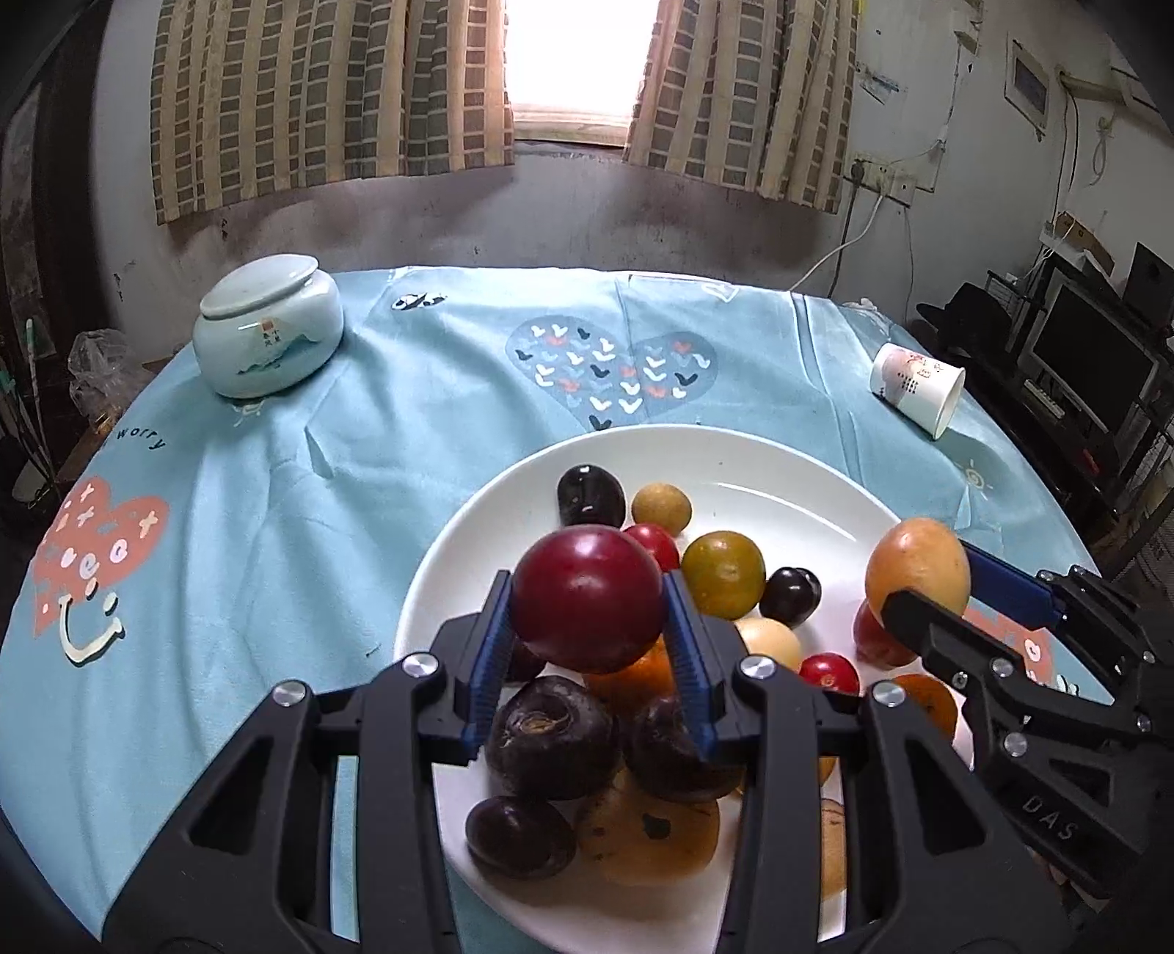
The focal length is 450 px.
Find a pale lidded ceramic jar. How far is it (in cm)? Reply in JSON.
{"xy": [269, 335], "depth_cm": 25.1}
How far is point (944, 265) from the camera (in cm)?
87.8
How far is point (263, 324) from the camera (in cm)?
24.6
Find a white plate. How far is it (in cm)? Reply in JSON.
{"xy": [772, 470], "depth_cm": 23.5}
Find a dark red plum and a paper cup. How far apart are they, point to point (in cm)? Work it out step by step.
Dark red plum: pixel (587, 599), depth ≈ 9.5 cm
Paper cup: pixel (919, 388), depth ≈ 31.1 cm
Gap across the image ≈ 30.5 cm
Depth gap = 31.1 - 9.5 = 21.6 cm
Total distance = √(gap across the image² + depth gap²) = √(30.5² + 21.6²) = 37.4 cm
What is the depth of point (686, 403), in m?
0.318
